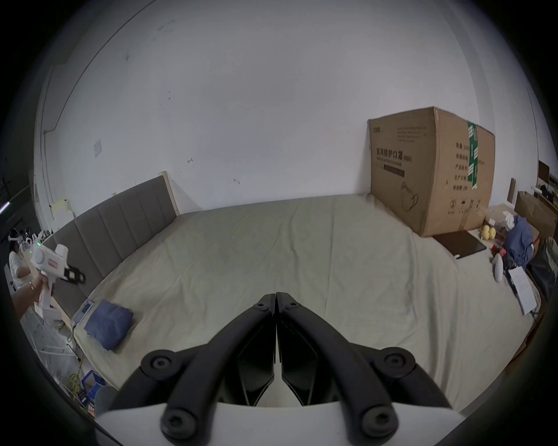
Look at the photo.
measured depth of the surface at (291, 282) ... 446 millimetres
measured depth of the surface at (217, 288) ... 454 millimetres
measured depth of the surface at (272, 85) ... 793 millimetres
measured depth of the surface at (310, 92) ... 795 millimetres
